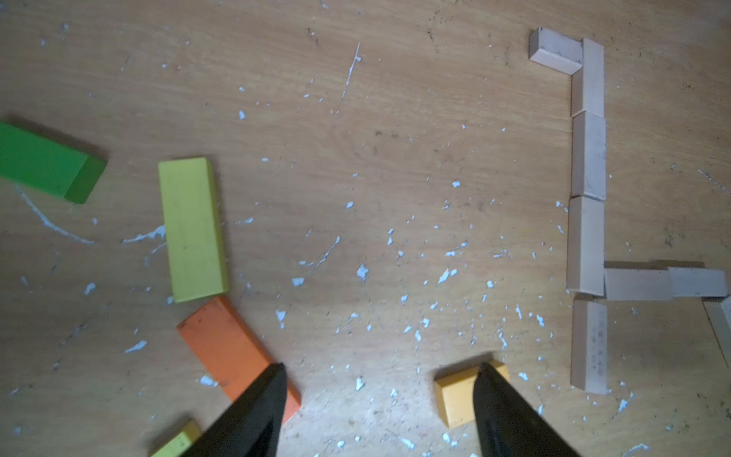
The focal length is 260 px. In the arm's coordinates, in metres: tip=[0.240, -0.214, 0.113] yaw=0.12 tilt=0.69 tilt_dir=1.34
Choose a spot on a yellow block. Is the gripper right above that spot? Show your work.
Yellow block: pixel (199, 277)
Spot straight below the gripper: (336, 326)
Error right in the picture ≈ -0.091 m
Error up in the picture ≈ 0.035 m
Picture right, in the arm's axes = (cos(yaw), sin(yaw)) = (cos(0.12), sin(0.12)) = (0.993, 0.120)
Picture up, in the arm's axes = (-sin(yaw), cos(yaw)) = (-0.120, 0.993)
Move = error right × picture right + error up × picture up = -0.091 × (0.993, 0.120) + 0.035 × (-0.120, 0.993) = (-0.095, 0.024) m
Goal = tip + move = (0.240, -0.214) + (-0.095, 0.024) = (0.145, -0.190) m
Distance to move = √((-0.095)² + 0.024²) = 0.098 m
Lined up (within 0.02 m)? 0.098 ≥ 0.02, so no
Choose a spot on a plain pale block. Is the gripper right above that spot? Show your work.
Plain pale block: pixel (590, 313)
Spot straight below the gripper: (336, 326)
Error right in the picture ≈ 0.234 m
Error up in the picture ≈ 0.003 m
Picture right, in the arm's axes = (cos(yaw), sin(yaw)) = (cos(0.12), sin(0.12)) = (0.993, 0.120)
Picture up, in the arm's axes = (-sin(yaw), cos(yaw)) = (-0.120, 0.993)
Move = error right × picture right + error up × picture up = 0.234 × (0.993, 0.120) + 0.003 × (-0.120, 0.993) = (0.232, 0.031) m
Goal = tip + move = (0.240, -0.214) + (0.232, 0.031) = (0.472, -0.183) m
Distance to move = √(0.232² + 0.031²) = 0.234 m
Lined up (within 0.02 m)? 0.234 ≥ 0.02, so no
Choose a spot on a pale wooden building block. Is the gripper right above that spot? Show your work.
Pale wooden building block: pixel (554, 50)
Spot straight below the gripper: (336, 326)
Error right in the picture ≈ 0.224 m
Error up in the picture ≈ 0.258 m
Picture right, in the arm's axes = (cos(yaw), sin(yaw)) = (cos(0.12), sin(0.12)) = (0.993, 0.120)
Picture up, in the arm's axes = (-sin(yaw), cos(yaw)) = (-0.120, 0.993)
Move = error right × picture right + error up × picture up = 0.224 × (0.993, 0.120) + 0.258 × (-0.120, 0.993) = (0.191, 0.283) m
Goal = tip + move = (0.240, -0.214) + (0.191, 0.283) = (0.431, 0.069) m
Distance to move = √(0.191² + 0.283²) = 0.341 m
Lined up (within 0.02 m)? 0.341 ≥ 0.02, so no
